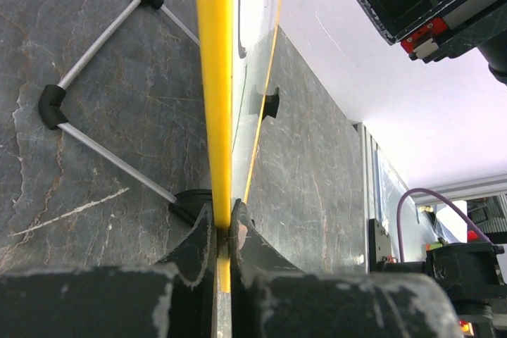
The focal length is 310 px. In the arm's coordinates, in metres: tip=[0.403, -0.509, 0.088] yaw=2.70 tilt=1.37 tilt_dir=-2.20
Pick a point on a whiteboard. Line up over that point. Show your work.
Whiteboard: at (217, 105)
Spot straight below the gripper: (146, 232)
Offset right in the picture: about -0.063 m, after correcting for the viewing angle (in raw pixels, the point is right of the landing spot)
Offset up in the picture: about -0.005 m, after correcting for the viewing angle (in raw pixels, the point is above the landing spot)
Picture right, in the arm's axes = (cos(yaw), sin(yaw)) = (cos(2.70), sin(2.70)) = (-0.904, 0.427)
Picture up, in the arm's axes = (-sin(yaw), cos(yaw)) = (-0.427, -0.904)
Move = offset right * picture right + offset up * picture up = -0.063 * (-0.904, 0.427) + (-0.005) * (-0.427, -0.904) = (0.059, -0.022) m
Target = tip + move = (0.403, -0.509) + (0.059, -0.022) = (0.462, -0.531) m
Distance to move = sqrt(0.059^2 + (-0.022)^2) = 0.063 m
Already lined up (within 0.02 m)? 0.063 >= 0.02, so no
